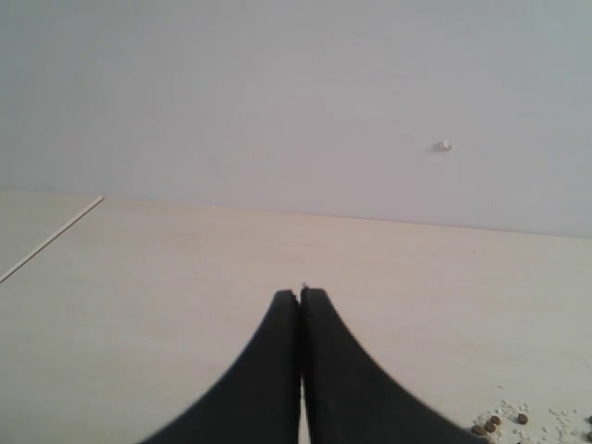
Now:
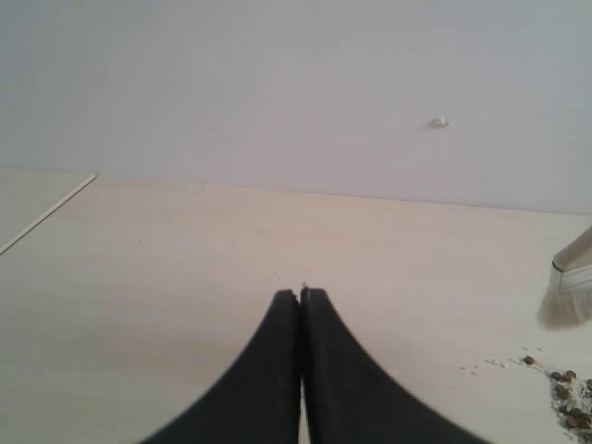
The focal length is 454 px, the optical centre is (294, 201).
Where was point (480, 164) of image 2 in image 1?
[484, 186]
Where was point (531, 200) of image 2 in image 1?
[536, 222]
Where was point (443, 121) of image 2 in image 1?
[446, 145]
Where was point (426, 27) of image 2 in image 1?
[429, 52]
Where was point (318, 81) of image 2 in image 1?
[323, 105]
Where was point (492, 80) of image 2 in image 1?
[495, 103]
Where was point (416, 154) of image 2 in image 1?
[420, 176]
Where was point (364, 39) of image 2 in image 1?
[368, 64]
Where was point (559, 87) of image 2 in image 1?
[561, 110]
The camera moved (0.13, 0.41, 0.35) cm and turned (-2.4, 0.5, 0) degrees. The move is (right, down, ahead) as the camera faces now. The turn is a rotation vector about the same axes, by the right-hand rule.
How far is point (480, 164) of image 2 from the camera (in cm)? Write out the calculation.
Same point in image 1: (484, 186)
Lens distortion: small
Without the rotation = (484, 186) rotated by (2.4, -0.5, 0) degrees = (480, 167)
Disparity in y = 167 - 164 = 3 px, too small to triangulate
Estimated depth ≈ 65.7 cm
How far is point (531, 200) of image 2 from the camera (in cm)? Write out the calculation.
Same point in image 1: (536, 222)
Lens distortion: small
Without the rotation = (536, 222) rotated by (2.4, -0.5, 0) degrees = (531, 203)
Disparity in y = 203 - 200 = 3 px, too small to triangulate
Estimated depth ≈ 67.9 cm
